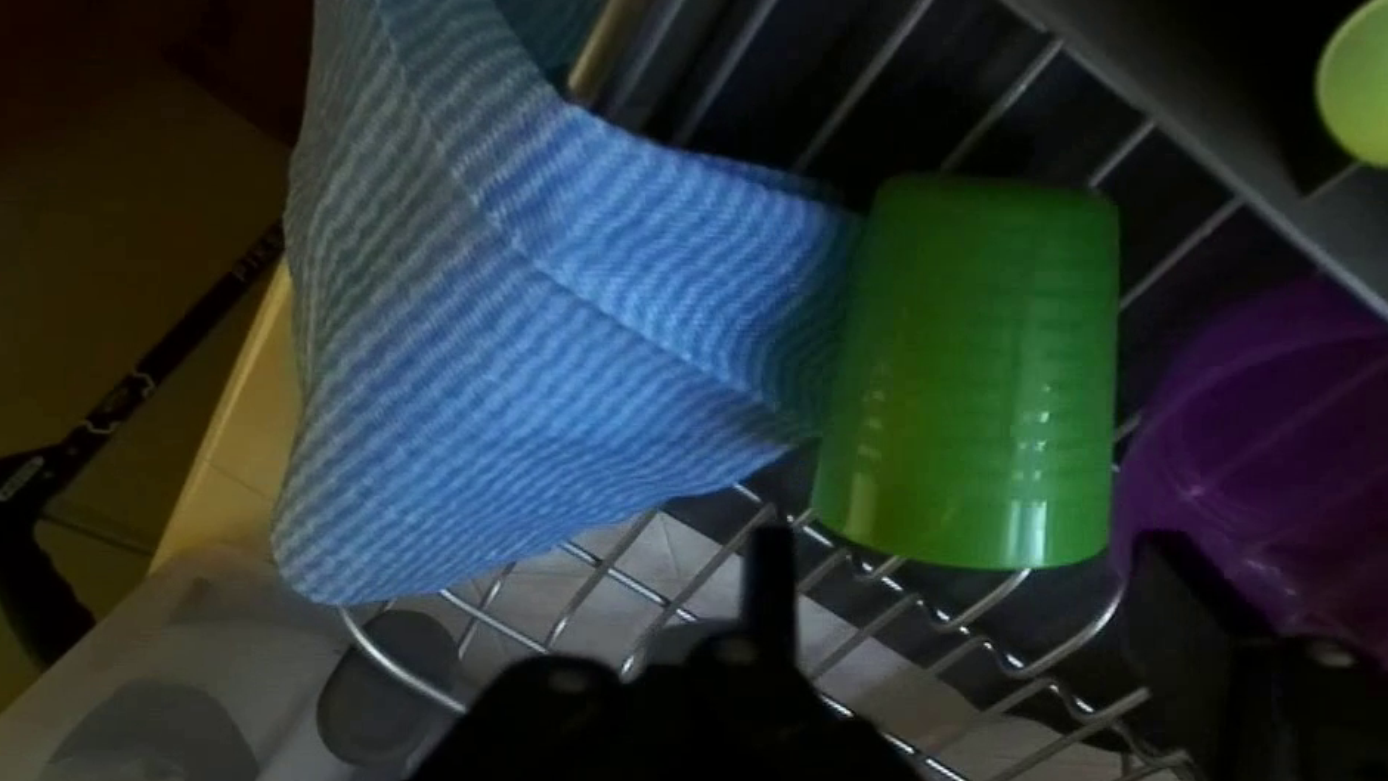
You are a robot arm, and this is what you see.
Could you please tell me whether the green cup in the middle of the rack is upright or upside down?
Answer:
The green cup is upside down, with its wider rim facing downward.
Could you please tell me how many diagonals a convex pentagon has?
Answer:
Five diagonals
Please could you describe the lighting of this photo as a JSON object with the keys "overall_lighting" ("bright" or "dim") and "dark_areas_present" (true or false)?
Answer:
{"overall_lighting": "dim", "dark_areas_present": true}
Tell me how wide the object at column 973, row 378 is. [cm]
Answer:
Approximately 6 centimeters
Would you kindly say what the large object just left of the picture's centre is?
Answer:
It is a blue striped cloth draped over a wire rack.
